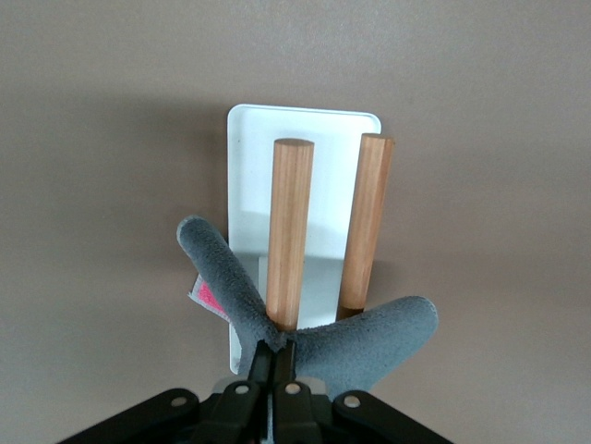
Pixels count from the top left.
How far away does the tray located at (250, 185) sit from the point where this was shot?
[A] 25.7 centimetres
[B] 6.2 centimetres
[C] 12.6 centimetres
[A] 25.7 centimetres
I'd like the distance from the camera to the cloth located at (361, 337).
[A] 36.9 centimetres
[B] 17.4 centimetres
[B] 17.4 centimetres
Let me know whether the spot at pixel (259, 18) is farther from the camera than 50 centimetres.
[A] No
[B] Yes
[A] No
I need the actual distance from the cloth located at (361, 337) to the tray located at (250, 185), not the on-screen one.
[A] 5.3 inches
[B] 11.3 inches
[A] 5.3 inches
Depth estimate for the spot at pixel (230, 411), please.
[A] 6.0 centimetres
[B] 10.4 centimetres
[B] 10.4 centimetres
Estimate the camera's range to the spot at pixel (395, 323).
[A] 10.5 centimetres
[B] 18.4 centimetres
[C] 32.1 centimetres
[B] 18.4 centimetres
